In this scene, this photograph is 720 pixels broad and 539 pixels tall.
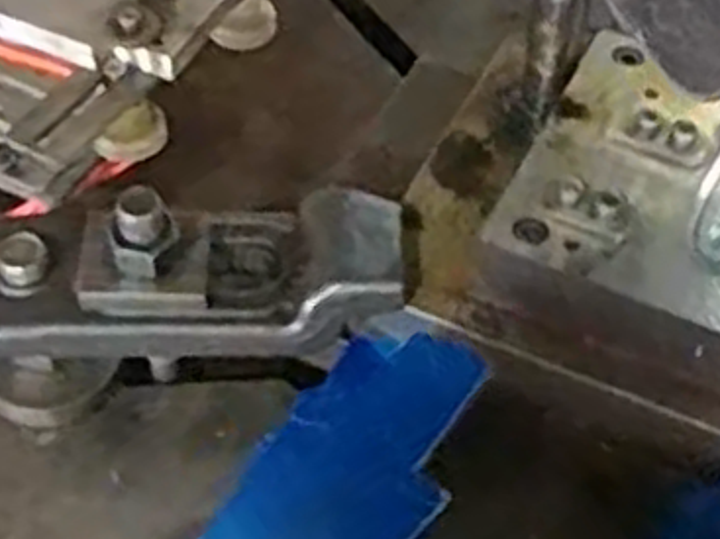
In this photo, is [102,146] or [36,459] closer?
[102,146]

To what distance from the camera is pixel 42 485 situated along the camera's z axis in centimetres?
59.7

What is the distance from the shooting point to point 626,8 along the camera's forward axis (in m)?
0.195

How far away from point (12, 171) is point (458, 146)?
22.8 centimetres

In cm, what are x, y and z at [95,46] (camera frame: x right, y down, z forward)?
(-10.5, -8.9, 50.2)

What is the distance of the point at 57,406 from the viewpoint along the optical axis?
61.5 centimetres

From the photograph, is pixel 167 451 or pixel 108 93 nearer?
pixel 108 93

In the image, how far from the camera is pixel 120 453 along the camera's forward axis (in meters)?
0.606

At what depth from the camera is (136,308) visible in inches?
21.92

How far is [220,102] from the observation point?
0.811 m

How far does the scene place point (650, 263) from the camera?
0.541 meters

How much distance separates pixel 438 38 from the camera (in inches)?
33.37

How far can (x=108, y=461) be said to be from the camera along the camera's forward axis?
60.4 centimetres

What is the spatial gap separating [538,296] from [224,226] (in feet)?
0.509

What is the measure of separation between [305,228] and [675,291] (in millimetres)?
175

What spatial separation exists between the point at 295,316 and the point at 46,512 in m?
0.152

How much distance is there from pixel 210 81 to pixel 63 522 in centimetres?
33.1

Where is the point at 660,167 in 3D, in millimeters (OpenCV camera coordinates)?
(141, -48, 571)

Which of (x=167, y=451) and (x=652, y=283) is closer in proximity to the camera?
(x=652, y=283)

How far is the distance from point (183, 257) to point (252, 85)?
0.914ft

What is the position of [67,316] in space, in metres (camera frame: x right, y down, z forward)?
(-0.131, 0.021, 0.563)
